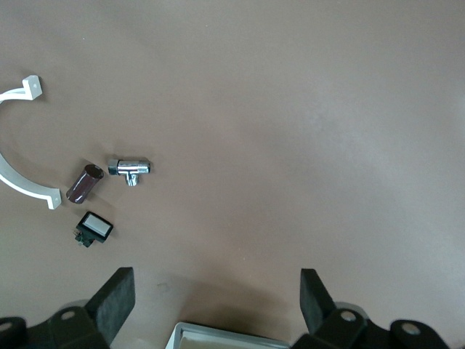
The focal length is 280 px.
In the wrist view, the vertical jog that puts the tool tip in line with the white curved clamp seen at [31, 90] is 0.156 m up.
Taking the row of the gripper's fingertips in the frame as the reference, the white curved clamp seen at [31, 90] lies above it.
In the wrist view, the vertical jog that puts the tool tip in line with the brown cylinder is 0.045 m up.
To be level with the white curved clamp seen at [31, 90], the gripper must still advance 0.207 m.
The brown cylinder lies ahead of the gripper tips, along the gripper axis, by 0.256 m.
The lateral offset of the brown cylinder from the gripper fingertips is 0.201 m left.
